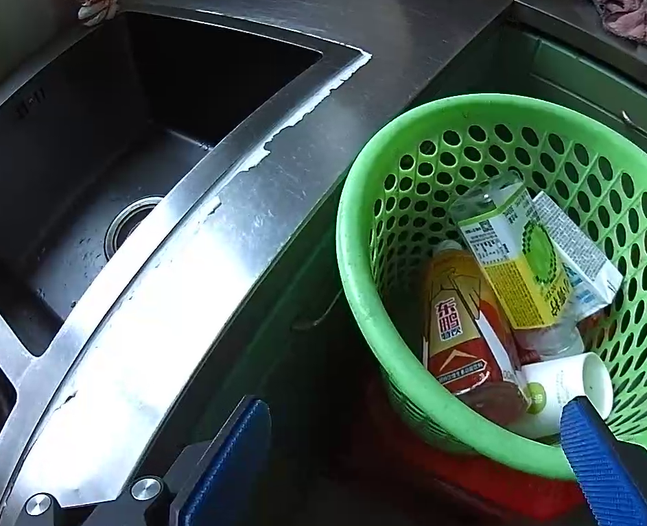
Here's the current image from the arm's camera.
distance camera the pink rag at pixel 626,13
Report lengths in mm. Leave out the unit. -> 440
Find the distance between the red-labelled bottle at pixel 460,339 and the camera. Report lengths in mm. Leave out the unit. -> 265
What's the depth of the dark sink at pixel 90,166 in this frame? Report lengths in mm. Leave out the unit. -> 521
